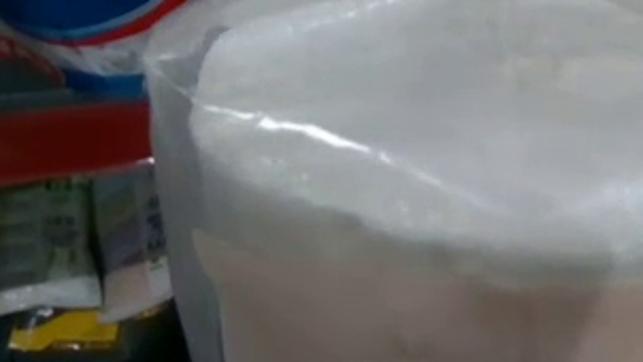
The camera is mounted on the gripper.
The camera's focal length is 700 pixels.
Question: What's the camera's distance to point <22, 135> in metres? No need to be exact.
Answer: Approximately 0.40 m

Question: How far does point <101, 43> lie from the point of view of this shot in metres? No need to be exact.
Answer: Approximately 0.37 m

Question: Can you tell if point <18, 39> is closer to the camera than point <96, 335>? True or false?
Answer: True

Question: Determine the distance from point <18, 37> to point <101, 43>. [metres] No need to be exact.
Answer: Approximately 0.05 m

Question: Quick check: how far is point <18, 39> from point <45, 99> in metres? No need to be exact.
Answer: Approximately 0.03 m

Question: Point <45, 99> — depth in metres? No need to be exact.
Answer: Approximately 0.40 m

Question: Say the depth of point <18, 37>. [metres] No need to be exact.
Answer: Approximately 0.39 m

